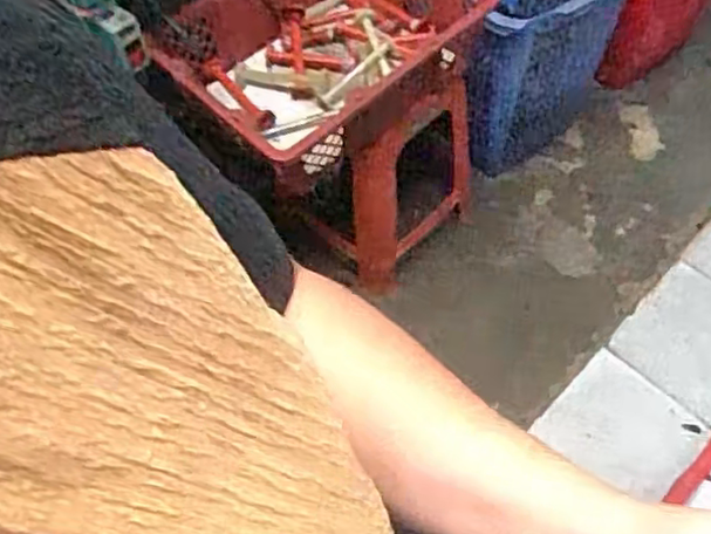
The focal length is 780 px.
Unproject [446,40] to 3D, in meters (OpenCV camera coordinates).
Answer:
(0.148, -0.362, 1.258)

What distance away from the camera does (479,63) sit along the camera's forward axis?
4.686ft

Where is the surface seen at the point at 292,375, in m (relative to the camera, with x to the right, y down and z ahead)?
(-0.021, 0.037, 0.269)

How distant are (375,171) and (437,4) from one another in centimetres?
29.4

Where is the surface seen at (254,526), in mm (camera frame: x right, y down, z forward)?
(-33, 85, 255)

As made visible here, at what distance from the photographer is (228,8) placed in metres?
1.27

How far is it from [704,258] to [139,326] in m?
1.59

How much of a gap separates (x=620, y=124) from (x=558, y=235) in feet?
1.15

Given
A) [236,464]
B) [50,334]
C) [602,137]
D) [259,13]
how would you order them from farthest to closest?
[602,137] → [259,13] → [236,464] → [50,334]

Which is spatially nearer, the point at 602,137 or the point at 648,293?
the point at 648,293

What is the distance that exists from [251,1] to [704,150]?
110.3 centimetres

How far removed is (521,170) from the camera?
1.74m

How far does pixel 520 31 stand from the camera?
1.39 m

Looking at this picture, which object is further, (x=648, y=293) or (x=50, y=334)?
(x=648, y=293)

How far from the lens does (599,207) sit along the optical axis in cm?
168.5

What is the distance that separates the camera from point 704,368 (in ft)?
4.79

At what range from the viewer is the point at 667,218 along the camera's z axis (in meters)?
1.68

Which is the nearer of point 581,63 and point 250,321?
point 250,321

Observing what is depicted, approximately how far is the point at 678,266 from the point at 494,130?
1.609 feet

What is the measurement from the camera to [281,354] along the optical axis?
0.871ft

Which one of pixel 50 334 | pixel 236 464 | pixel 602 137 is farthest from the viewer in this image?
pixel 602 137

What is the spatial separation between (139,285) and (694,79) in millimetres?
1865

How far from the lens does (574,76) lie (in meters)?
1.71
